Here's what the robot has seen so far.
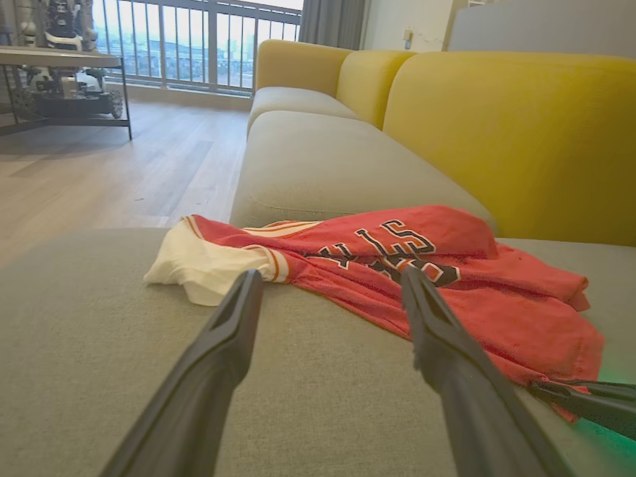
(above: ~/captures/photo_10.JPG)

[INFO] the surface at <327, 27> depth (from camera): 339.2 cm
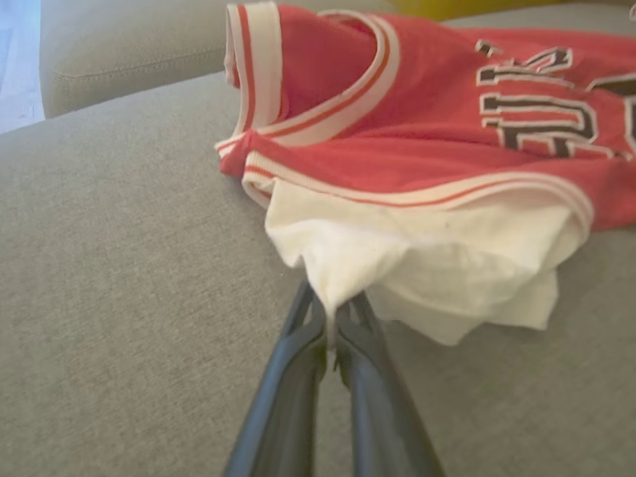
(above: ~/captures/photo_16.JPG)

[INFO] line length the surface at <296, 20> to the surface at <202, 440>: 17.9 cm
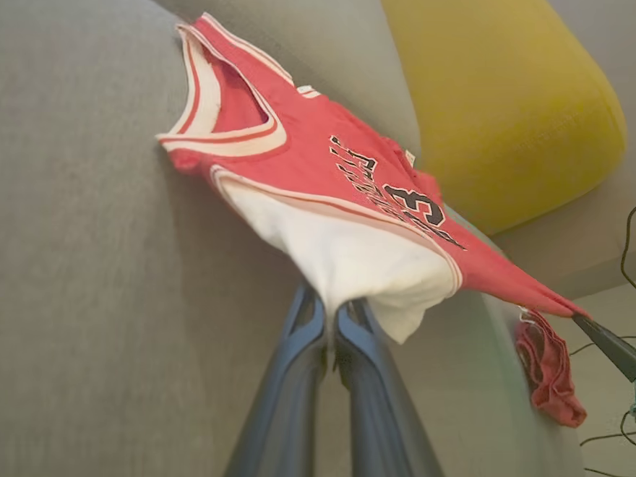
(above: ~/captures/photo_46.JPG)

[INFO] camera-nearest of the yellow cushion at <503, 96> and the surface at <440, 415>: the surface at <440, 415>
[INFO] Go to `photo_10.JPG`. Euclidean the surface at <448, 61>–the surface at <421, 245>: 107.6 cm
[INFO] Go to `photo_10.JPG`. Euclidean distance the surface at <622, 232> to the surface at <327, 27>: 337.5 cm
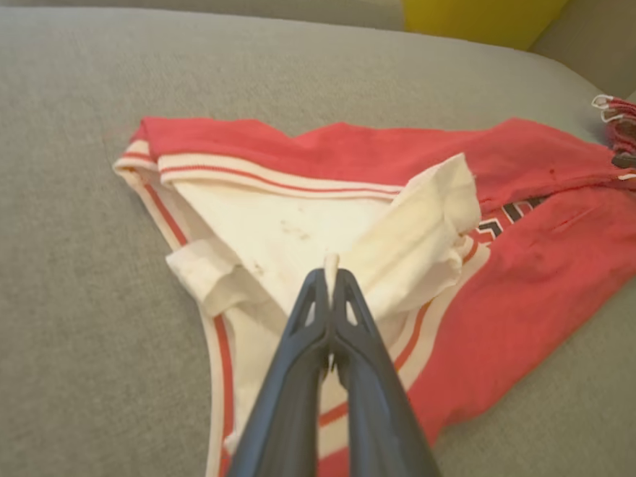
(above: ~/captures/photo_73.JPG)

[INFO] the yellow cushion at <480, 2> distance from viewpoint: 60.5 cm
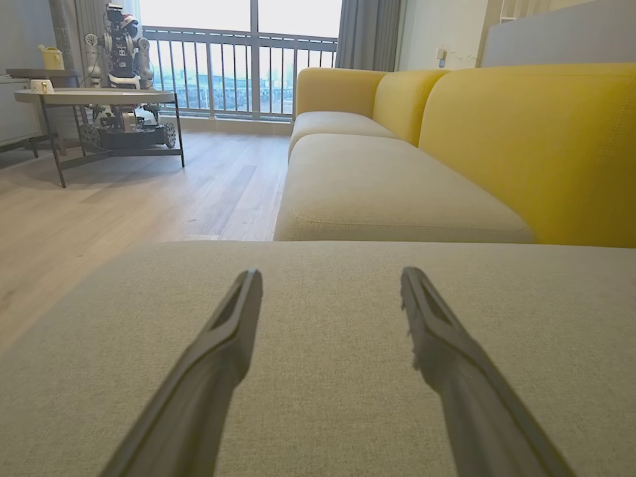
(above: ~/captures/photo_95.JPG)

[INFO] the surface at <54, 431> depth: 23.8 cm
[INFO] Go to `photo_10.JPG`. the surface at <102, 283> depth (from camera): 34.1 cm
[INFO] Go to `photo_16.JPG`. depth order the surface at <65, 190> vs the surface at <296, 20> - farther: the surface at <65, 190>
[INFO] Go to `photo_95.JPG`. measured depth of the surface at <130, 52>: 253.8 cm
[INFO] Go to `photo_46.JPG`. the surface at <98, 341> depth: 14.8 cm
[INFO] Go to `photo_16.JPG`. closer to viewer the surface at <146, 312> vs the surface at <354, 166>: the surface at <146, 312>
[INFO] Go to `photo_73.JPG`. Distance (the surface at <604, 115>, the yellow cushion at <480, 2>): 35.7 cm
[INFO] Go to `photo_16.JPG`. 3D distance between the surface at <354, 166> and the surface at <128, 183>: 12.5 cm
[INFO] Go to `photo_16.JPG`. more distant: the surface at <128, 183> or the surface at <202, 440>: the surface at <128, 183>
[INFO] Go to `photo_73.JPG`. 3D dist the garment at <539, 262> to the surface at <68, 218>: 24.5 cm
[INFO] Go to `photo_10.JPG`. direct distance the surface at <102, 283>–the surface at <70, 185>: 142.2 cm
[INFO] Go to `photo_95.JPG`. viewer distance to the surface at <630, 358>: 30.7 cm
